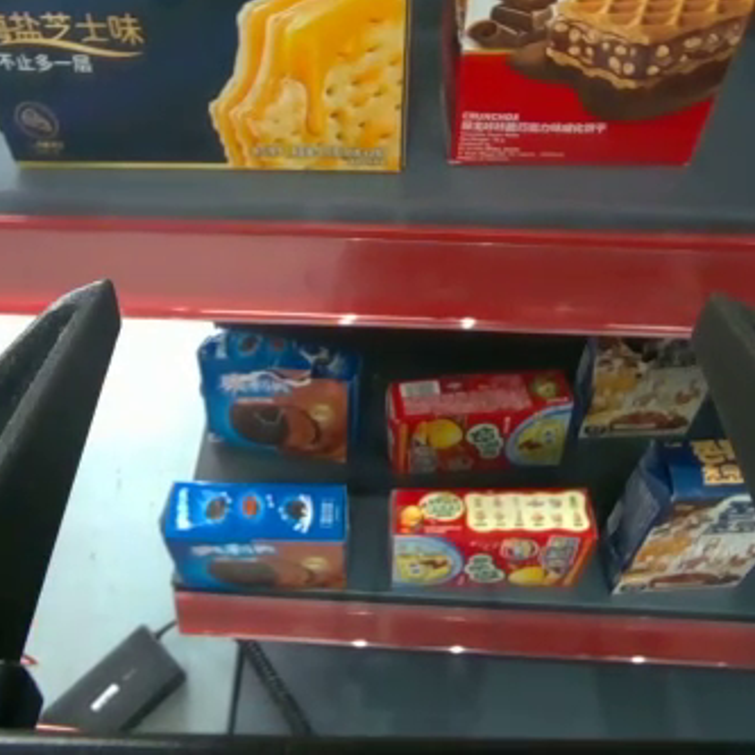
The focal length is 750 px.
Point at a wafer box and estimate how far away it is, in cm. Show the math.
Pixel: (601, 21)
Opposite edges: (447, 52), (735, 52)
Size in the image = 735 − 447 = 288 px
Real size ≈ 9.6 cm
Distance from the camera = focal length × real size ÷ size in the image = 750 × 9.6 ÷ 288 = 25.0 cm
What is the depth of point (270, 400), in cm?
61.4
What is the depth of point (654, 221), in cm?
26.5
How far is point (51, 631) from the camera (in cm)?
106.2
